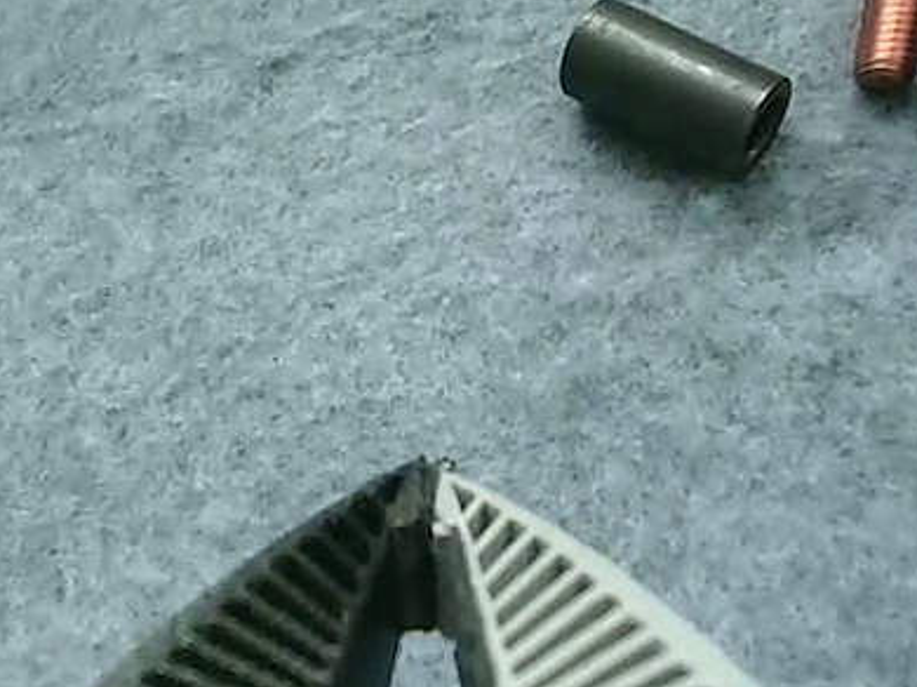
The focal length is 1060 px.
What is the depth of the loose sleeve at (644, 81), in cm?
17.6
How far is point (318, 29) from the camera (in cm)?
20.7
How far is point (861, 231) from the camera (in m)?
0.17
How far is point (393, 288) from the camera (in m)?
0.19
